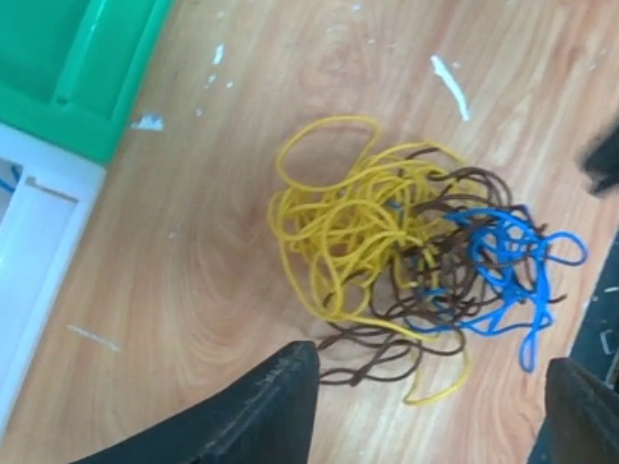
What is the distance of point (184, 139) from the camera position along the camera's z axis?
0.991 ft

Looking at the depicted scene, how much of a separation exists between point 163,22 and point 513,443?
0.247m

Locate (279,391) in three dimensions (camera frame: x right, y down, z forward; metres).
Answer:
(-0.005, 0.028, 0.117)

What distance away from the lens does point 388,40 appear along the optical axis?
312mm

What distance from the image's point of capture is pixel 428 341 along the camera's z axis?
1.010 ft

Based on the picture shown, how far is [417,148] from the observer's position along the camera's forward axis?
1.025ft

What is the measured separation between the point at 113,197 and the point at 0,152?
0.065 m

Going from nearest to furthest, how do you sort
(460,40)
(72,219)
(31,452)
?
1. (72,219)
2. (31,452)
3. (460,40)

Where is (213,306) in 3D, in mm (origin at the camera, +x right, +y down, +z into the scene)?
(-41, 33, 301)

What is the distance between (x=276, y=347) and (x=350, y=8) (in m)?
0.159

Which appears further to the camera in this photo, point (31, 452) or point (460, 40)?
point (460, 40)

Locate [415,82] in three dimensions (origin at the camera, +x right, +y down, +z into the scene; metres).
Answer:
(0.051, -0.070, 0.313)

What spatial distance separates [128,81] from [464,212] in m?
0.141

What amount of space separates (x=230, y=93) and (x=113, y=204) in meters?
0.069

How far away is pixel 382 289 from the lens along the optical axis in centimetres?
28.9

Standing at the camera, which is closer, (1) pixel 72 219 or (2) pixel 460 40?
(1) pixel 72 219

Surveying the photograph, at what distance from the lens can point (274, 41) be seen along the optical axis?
307 mm

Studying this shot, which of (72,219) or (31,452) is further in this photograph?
(31,452)

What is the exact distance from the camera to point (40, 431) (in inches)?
11.52

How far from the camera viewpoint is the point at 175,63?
303 millimetres

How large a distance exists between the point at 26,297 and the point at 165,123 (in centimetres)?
9.2

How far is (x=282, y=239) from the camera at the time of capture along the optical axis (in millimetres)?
292

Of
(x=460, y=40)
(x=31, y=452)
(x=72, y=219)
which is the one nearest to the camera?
(x=72, y=219)
